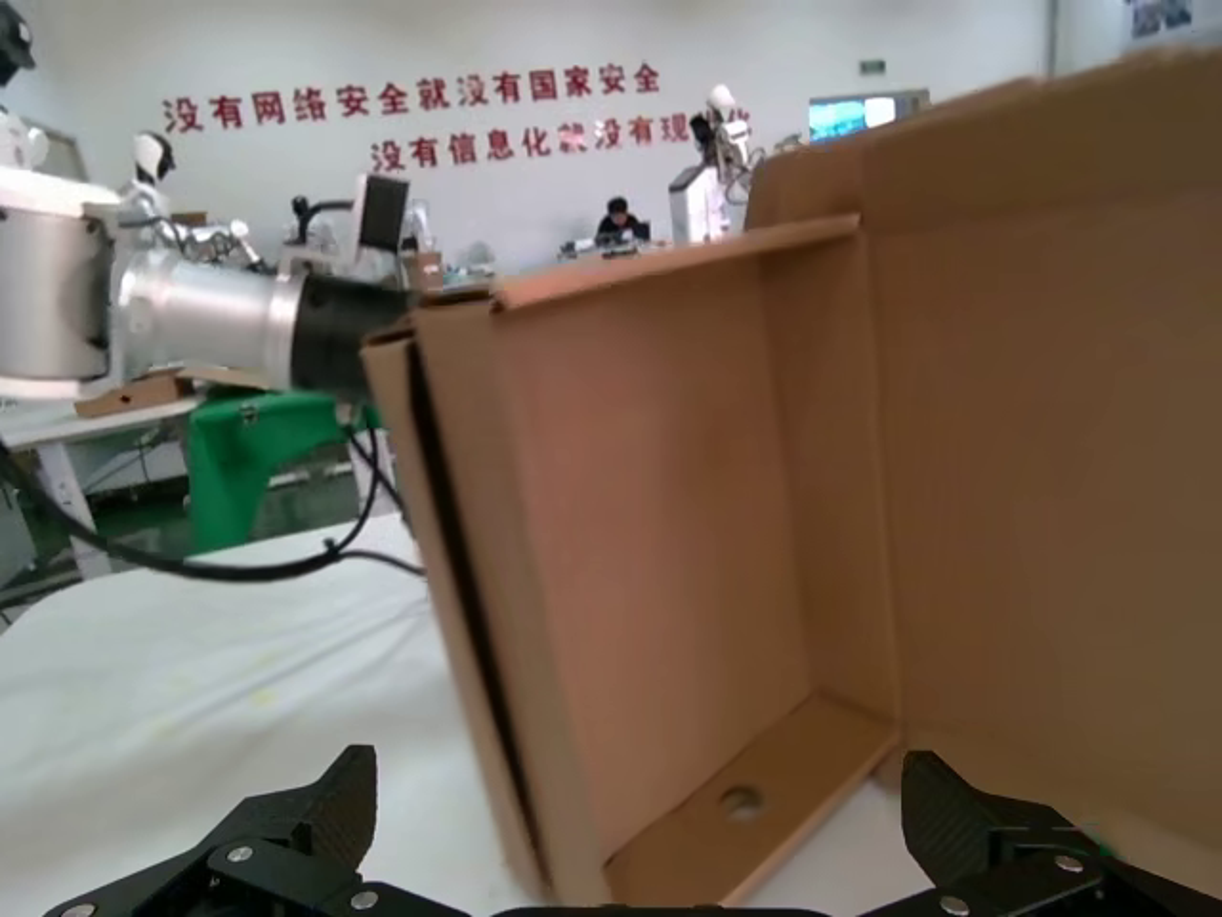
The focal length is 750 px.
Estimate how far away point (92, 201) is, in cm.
38.5
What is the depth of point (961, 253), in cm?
27.0
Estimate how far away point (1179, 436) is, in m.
0.240
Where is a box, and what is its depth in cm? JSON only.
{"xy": [804, 497], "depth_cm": 36.0}
